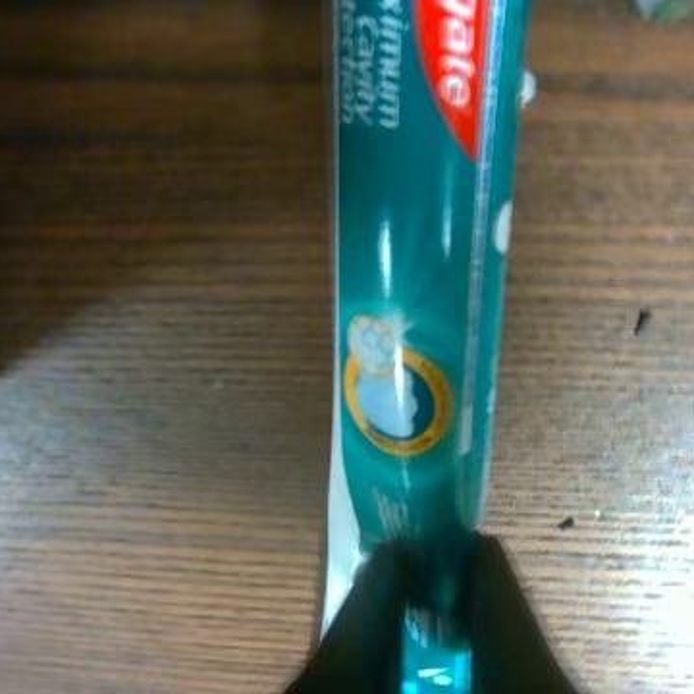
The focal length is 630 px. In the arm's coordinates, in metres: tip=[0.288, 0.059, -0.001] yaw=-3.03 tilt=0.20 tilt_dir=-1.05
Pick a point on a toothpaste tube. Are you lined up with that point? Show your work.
Toothpaste tube: at (427, 51)
Going straight down, the gripper lands at: (417, 574)
Offset right in the picture ≈ 0.002 m
Offset up in the picture ≈ 0.071 m
Picture right, in the arm's axes = (cos(yaw), sin(yaw)) = (cos(-3.03), sin(-3.03)) = (-0.994, -0.111)
Picture up, in the arm's axes = (-sin(yaw), cos(yaw)) = (0.111, -0.994)
Move = offset right × picture right + offset up × picture up = 0.002 × (-0.994, -0.111) + 0.071 × (0.111, -0.994) = (0.006, -0.071) m
New position = tip + move = (0.288, 0.059) + (0.006, -0.071) = (0.294, -0.012) m
Length of the move = √(0.006² + (-0.071)²) = 0.071 m
Lined up (within 0.02 m)? 0.071 ≥ 0.02, so no
